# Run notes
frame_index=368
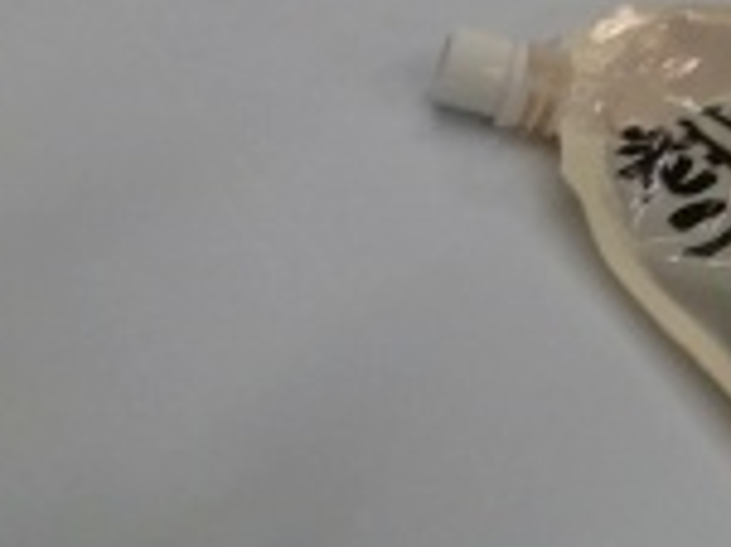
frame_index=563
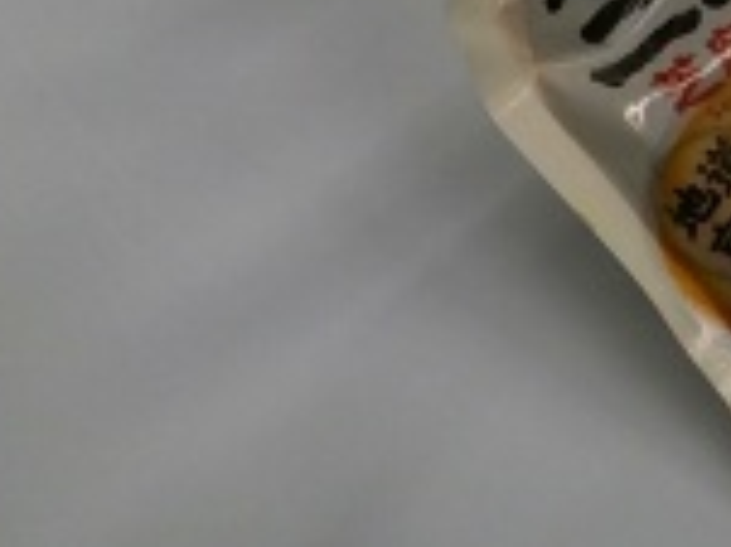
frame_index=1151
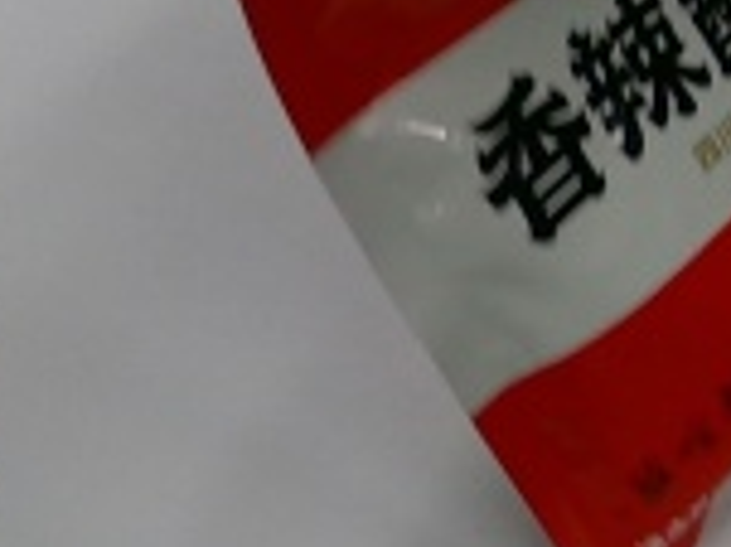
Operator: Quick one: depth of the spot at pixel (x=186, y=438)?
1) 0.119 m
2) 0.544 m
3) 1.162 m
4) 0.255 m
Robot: 4) 0.255 m
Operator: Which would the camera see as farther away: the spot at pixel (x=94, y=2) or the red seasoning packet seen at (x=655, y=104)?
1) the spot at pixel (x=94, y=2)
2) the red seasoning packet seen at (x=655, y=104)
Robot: 1) the spot at pixel (x=94, y=2)
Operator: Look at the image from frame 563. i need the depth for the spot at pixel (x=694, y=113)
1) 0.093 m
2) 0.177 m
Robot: 2) 0.177 m
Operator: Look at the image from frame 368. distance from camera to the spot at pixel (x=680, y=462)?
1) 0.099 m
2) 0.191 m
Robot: 2) 0.191 m
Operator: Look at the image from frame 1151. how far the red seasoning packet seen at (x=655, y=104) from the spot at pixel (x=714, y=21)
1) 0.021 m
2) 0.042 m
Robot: 1) 0.021 m
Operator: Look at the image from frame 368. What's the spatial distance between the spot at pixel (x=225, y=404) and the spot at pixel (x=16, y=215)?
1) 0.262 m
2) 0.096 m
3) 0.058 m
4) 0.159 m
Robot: 3) 0.058 m
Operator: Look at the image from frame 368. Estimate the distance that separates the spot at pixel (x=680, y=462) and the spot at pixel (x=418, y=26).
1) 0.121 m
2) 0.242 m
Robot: 1) 0.121 m
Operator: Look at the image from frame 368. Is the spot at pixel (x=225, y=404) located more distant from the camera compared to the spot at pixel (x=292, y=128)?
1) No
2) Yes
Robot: 1) No
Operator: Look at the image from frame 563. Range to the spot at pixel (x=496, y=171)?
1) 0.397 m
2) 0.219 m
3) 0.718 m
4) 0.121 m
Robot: 2) 0.219 m
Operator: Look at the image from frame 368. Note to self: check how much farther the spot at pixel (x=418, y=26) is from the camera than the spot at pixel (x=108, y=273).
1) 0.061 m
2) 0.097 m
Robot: 1) 0.061 m
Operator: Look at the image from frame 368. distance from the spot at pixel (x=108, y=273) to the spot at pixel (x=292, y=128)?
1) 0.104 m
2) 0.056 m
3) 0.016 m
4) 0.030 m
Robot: 2) 0.056 m
